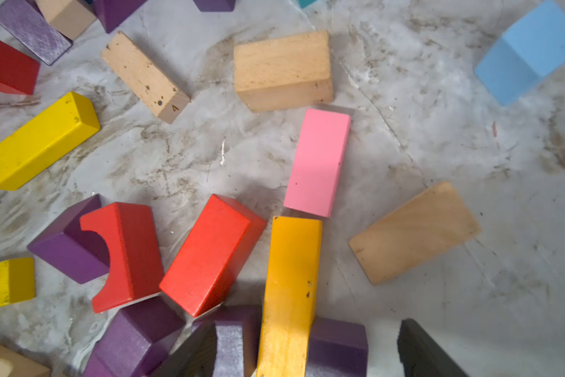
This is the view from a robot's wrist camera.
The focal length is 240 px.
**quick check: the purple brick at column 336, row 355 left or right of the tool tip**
Going by the photo, right.

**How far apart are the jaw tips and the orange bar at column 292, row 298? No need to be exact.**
About 0.05m from the orange bar at column 292, row 298.

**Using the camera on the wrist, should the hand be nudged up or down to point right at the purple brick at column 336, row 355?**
Shift down, then it points at the purple brick at column 336, row 355.

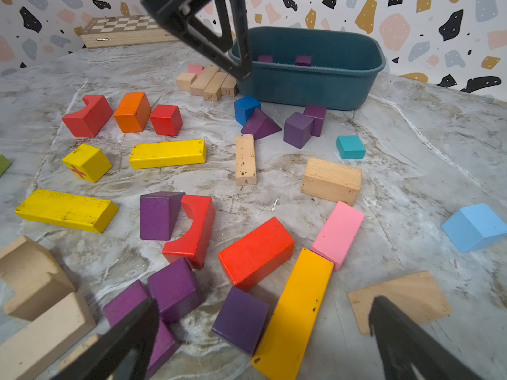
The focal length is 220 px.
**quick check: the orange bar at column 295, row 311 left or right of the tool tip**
Going by the photo, right.

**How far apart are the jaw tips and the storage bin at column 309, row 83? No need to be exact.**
About 0.29m from the storage bin at column 309, row 83.

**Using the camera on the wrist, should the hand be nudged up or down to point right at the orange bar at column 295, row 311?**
Shift down, then it points at the orange bar at column 295, row 311.

